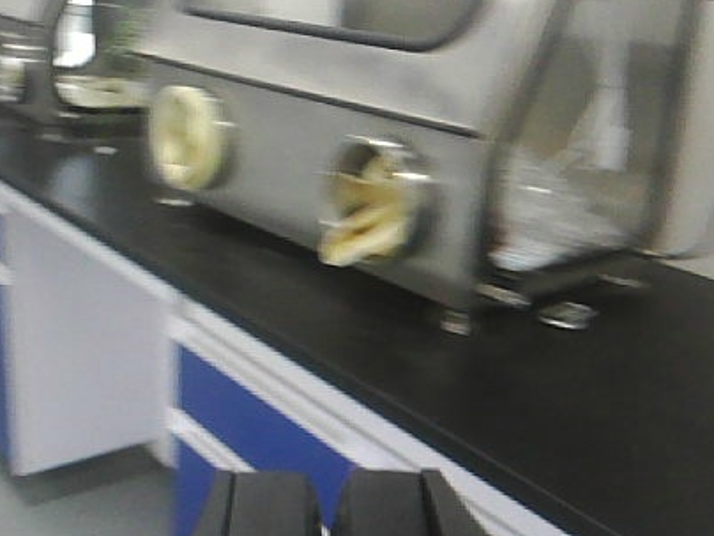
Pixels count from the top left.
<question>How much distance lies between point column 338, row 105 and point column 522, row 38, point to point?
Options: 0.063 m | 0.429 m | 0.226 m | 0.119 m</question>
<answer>0.226 m</answer>
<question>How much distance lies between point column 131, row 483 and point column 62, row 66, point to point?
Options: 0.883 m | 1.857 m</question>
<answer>0.883 m</answer>
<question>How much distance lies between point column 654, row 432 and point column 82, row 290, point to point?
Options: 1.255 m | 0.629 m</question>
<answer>1.255 m</answer>
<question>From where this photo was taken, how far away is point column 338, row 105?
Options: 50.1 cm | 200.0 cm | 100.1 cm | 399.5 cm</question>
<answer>100.1 cm</answer>
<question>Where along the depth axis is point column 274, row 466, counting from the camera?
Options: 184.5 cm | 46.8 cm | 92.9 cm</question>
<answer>92.9 cm</answer>
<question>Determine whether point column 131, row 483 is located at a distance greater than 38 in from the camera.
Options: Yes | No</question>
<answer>Yes</answer>
